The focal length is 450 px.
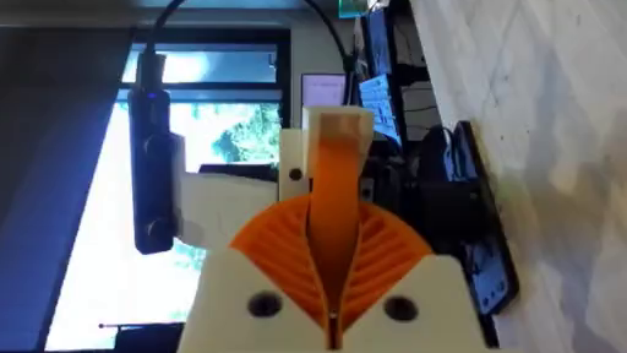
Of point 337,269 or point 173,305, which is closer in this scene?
point 337,269

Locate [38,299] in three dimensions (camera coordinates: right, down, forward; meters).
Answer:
(-1.344, 0.603, 2.199)

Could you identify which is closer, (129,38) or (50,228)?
(50,228)

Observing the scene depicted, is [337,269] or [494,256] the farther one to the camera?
[494,256]

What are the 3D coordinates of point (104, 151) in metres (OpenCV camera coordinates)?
(-1.267, -0.153, 2.736)

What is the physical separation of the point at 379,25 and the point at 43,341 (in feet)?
6.926

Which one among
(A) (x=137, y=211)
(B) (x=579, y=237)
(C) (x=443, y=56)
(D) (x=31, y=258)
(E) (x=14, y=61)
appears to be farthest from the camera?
(E) (x=14, y=61)

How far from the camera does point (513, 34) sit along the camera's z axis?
397mm

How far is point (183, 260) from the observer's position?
2.438 metres

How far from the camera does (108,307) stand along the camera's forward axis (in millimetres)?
2263

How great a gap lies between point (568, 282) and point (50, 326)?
7.945ft

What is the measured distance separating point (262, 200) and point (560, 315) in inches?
9.27

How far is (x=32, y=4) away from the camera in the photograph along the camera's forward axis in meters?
3.102

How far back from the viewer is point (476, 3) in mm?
480

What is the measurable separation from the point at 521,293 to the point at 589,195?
12.5 cm

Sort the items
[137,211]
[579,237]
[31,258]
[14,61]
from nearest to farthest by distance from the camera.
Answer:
[579,237] → [137,211] → [31,258] → [14,61]

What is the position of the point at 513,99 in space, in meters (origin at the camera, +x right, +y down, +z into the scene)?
(0.177, -0.068, 0.395)

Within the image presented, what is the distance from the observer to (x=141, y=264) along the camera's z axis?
2400 millimetres

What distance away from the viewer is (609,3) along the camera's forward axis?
0.274 meters

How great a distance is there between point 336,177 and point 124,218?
260.0cm

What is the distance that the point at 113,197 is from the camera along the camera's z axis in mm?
2582

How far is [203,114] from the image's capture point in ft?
10.788

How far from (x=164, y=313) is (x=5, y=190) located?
44.94 inches
